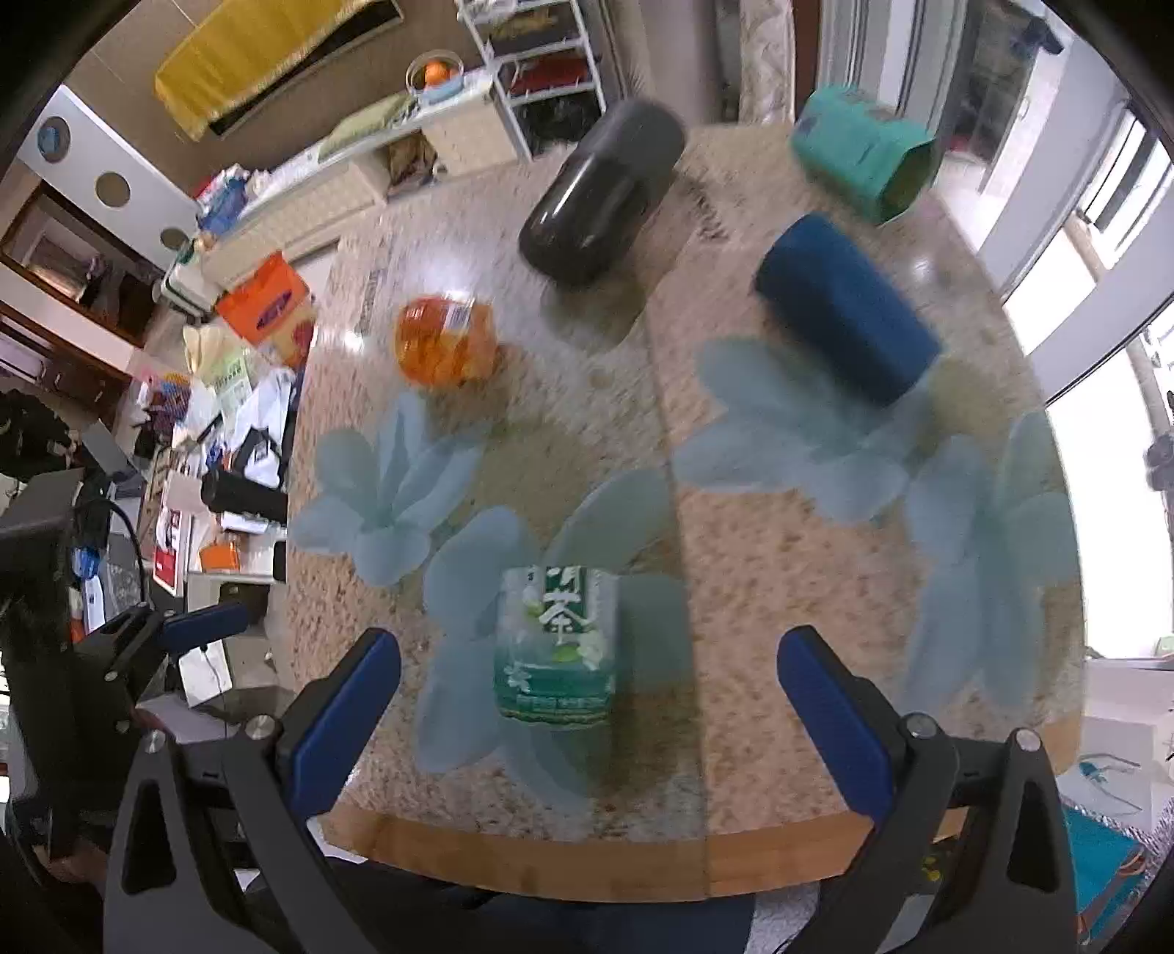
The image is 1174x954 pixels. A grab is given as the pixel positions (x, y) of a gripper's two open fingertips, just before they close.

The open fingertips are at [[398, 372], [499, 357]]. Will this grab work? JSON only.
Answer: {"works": true}

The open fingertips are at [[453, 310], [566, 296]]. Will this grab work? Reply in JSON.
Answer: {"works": false, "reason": "finger_hits_object"}

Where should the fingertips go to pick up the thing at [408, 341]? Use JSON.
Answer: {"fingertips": [[420, 395], [479, 294]]}

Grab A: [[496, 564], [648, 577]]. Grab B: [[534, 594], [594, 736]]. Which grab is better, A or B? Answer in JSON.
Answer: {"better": "A", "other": "finger_hits_object"}

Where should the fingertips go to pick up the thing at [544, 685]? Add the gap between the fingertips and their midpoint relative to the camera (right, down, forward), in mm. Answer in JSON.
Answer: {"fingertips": [[490, 638], [645, 650]], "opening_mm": 85, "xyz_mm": [-14, 76, 228]}

